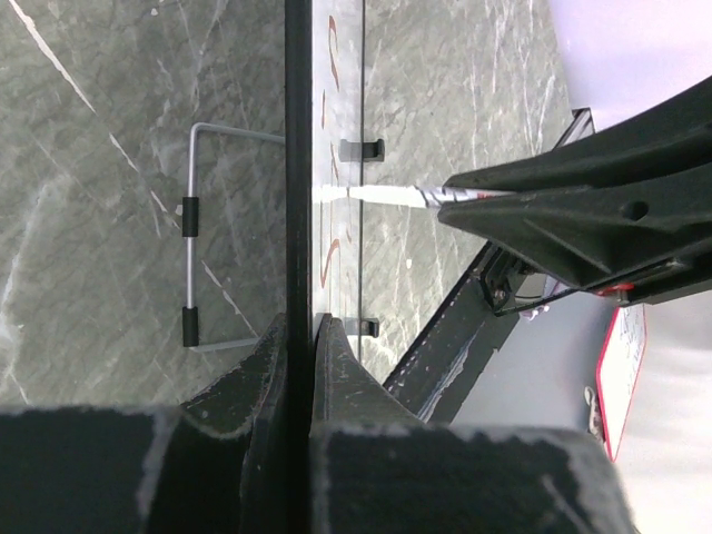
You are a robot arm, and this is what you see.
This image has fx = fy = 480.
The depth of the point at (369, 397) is 8.4 cm.
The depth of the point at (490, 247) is 59.5 cm.
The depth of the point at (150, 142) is 29.4 cm.
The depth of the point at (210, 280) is 33.2 cm.
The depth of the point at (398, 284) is 47.8 cm.
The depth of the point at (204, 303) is 32.9 cm.
